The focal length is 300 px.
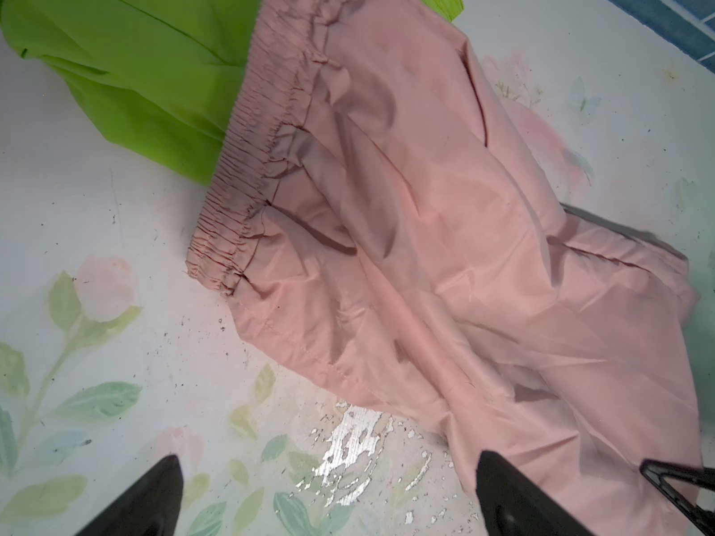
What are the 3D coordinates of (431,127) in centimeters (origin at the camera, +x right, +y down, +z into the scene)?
(5.4, -9.8, 24.2)

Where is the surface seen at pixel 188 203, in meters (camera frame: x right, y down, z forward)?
(-0.135, -0.047, 0.230)

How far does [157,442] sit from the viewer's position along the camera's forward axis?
0.708ft

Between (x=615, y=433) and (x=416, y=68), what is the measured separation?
0.406m

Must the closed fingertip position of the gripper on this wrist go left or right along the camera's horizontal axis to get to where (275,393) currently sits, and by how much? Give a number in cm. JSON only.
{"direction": "left", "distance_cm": 6.3}

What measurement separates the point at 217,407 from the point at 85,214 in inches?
6.68

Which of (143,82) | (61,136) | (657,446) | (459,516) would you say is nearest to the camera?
(143,82)

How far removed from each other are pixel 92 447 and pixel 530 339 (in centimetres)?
39.8

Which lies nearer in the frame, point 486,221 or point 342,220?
point 342,220

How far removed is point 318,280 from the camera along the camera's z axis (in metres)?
0.224

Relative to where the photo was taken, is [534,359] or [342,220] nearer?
[342,220]

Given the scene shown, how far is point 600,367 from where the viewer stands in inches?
13.83

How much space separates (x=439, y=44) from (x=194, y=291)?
26.2cm

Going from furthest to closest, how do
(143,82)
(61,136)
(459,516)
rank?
(459,516) > (61,136) > (143,82)

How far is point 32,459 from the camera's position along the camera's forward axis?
0.186 m

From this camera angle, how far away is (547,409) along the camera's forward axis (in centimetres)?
28.2

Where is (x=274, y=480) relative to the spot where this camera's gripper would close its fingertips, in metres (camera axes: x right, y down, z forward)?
(-0.064, 0.119, 0.159)

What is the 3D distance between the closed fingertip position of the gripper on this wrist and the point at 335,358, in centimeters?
14.6

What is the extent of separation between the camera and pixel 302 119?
8.69 inches

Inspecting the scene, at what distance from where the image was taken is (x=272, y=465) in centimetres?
24.8

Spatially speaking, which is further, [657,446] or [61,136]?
[657,446]

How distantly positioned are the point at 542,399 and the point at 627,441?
16.1 centimetres

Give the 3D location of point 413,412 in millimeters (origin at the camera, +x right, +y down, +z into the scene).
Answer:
(47, 119, 261)

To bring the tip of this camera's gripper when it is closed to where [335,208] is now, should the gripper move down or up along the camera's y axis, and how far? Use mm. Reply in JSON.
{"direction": "up", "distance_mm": 98}

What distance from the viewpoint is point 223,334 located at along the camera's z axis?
23.6 centimetres

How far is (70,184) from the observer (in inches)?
7.97

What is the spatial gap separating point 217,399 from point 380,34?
0.956ft
